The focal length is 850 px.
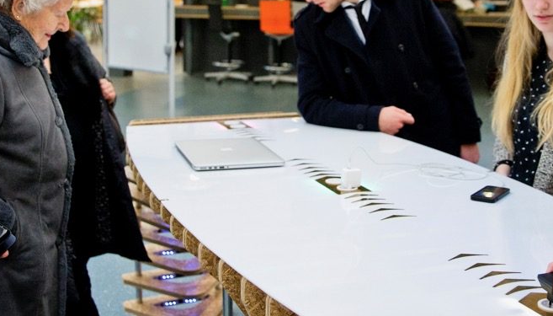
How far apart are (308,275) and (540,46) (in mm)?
1276

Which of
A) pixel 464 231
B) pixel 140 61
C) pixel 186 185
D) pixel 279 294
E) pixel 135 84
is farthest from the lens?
pixel 135 84

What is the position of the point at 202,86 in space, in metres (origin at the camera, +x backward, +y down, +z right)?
(-12.10, -1.01, -1.03)

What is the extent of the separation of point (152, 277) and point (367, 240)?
2065mm

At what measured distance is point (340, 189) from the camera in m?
2.49

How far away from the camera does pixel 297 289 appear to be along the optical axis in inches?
65.8

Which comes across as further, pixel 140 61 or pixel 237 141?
pixel 140 61

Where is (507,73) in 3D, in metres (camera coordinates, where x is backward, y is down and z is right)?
(-2.65, -0.27, 0.74)

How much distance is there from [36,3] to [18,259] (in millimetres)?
661

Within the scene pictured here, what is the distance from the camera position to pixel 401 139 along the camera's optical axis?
3285 mm

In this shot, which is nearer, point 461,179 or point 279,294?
point 279,294

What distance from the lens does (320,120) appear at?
353 cm

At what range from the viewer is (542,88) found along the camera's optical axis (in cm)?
258

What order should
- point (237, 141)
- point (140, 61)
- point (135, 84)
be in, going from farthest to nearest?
point (135, 84), point (140, 61), point (237, 141)

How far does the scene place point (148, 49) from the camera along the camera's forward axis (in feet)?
28.3

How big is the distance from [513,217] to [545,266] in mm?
380

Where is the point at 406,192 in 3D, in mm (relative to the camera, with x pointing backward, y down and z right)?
(-2455, 100, 380)

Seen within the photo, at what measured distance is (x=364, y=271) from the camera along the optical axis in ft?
5.83

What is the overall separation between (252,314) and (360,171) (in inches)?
34.4

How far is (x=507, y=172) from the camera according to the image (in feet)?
9.00

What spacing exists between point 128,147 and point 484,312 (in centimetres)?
189

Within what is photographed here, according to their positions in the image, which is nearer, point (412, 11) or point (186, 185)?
point (186, 185)

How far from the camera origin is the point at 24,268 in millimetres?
2232
